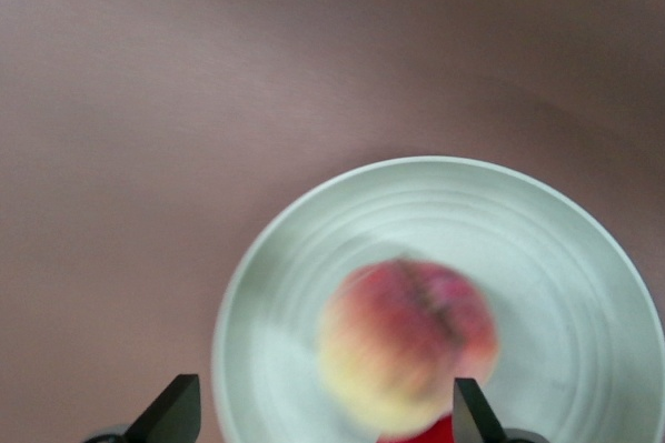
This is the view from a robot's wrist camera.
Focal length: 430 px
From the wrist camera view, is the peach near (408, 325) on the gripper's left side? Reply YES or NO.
NO.
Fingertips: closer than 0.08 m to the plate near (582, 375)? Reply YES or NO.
NO.
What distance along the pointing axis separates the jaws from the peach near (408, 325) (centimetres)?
3.0 cm.
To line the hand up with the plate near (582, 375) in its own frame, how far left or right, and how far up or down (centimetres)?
13.3 cm right; 2.7 cm down.
